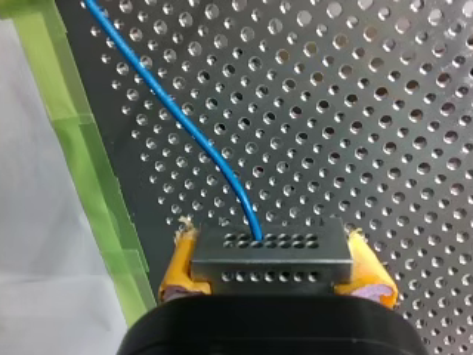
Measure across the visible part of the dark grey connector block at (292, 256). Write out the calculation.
Actual size: about 3.9 cm
Edges: (192, 256), (351, 256)
Apparent size = 351 - 192 = 159 px
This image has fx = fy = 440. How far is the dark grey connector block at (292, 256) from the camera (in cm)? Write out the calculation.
Distance = focal length * actual size / apparent size = 440 * 3.9 / 159 = 10.8 cm
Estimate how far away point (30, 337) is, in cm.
49.5
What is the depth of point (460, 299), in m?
0.36
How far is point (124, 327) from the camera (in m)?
0.45
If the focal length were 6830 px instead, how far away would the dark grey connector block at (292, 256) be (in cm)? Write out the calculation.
Distance = focal length * actual size / apparent size = 6830 * 3.9 / 159 = 167.5 cm
